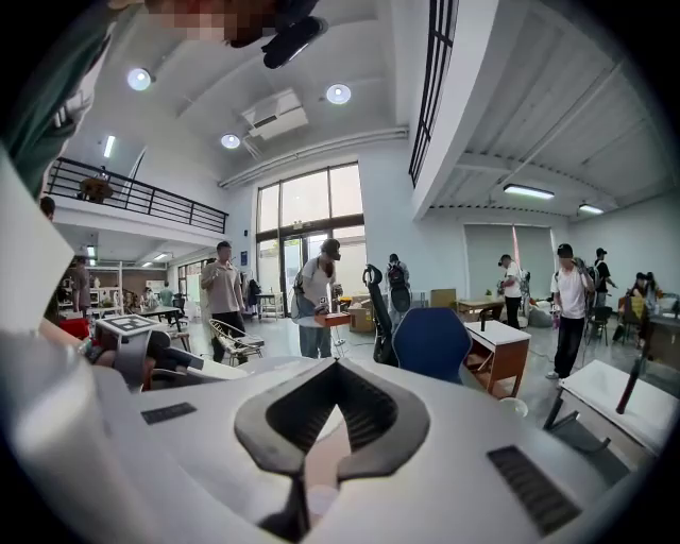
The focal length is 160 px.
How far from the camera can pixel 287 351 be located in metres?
2.211

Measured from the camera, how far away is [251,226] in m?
4.404

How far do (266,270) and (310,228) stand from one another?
1855 mm

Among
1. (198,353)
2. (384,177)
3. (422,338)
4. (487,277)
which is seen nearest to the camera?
(422,338)

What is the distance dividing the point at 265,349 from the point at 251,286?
7.947 ft

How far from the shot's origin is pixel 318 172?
4.199m

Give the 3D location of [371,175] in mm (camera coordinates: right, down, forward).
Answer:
(754, -2586, 3593)

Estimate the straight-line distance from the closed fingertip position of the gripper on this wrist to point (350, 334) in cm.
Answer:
295.6

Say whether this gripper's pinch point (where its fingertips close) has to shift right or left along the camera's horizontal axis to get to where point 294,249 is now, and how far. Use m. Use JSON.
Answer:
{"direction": "left", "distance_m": 1.292}

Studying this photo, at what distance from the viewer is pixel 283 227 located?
439.7 cm

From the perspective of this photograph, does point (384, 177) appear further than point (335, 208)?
No

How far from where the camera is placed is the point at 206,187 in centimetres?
383.7

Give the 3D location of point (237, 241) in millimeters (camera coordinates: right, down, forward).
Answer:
(-3290, -1190, 4539)

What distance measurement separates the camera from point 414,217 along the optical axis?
3.145 m

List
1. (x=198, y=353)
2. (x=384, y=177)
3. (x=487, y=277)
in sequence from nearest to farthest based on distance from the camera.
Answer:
(x=198, y=353) < (x=487, y=277) < (x=384, y=177)

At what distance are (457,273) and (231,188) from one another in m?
7.342

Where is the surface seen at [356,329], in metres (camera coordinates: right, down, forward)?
(0.293, 0.973, 3.000)

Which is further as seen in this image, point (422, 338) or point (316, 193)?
point (316, 193)

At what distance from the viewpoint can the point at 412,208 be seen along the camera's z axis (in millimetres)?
3174

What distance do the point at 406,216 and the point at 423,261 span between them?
110.2cm

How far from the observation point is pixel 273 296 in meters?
4.146

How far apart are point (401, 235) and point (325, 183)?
2594 millimetres

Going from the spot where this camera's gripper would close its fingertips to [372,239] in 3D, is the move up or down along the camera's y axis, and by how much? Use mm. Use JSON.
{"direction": "up", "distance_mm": 971}

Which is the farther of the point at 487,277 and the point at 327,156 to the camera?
the point at 327,156

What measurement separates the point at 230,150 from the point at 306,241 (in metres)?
4.205

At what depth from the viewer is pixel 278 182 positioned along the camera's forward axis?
446.1 cm

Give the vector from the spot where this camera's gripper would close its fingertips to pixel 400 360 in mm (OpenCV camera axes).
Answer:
(361, 439, 774)
